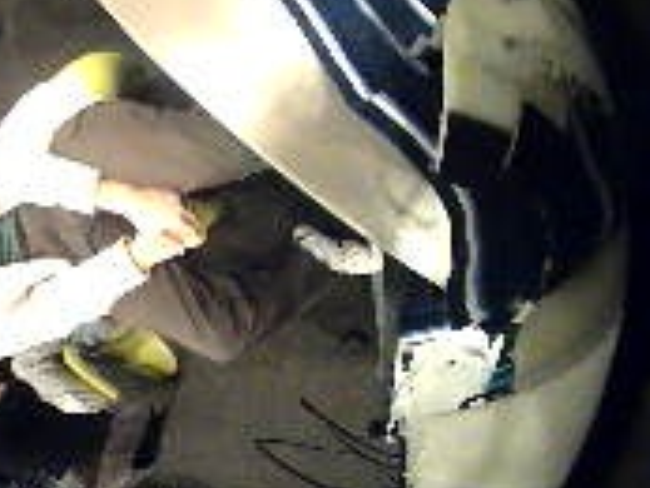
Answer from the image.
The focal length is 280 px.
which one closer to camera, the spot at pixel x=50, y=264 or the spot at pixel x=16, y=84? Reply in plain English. The spot at pixel x=50, y=264 is closest.
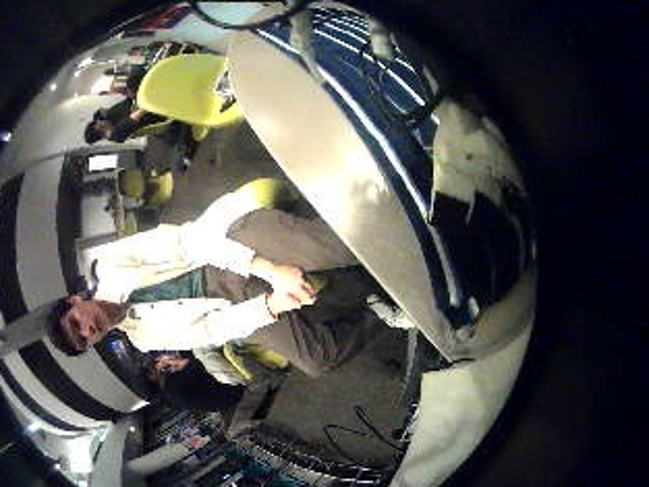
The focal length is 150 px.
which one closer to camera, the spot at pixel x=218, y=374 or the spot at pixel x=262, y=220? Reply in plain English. The spot at pixel x=262, y=220 is closest.
